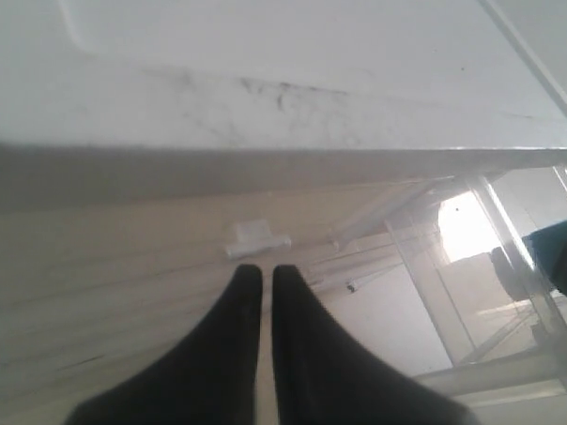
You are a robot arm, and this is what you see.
<question>How far does the point at <166, 109> sit from the point at <152, 139>? (Unit: inches) Digits only.</question>
<answer>0.3</answer>
<question>Report the depth value at the point at <268, 149>. (Unit: inches) Digits only.</question>
<answer>3.4</answer>
<question>How far is the point at <328, 366> away from the point at <375, 117>? (Unit: inches) Digits only.</question>
<answer>2.7</answer>
<question>What's the distance between the point at <234, 116> and the point at <400, 93>? (Unit: inches) Digits only.</question>
<answer>4.2</answer>
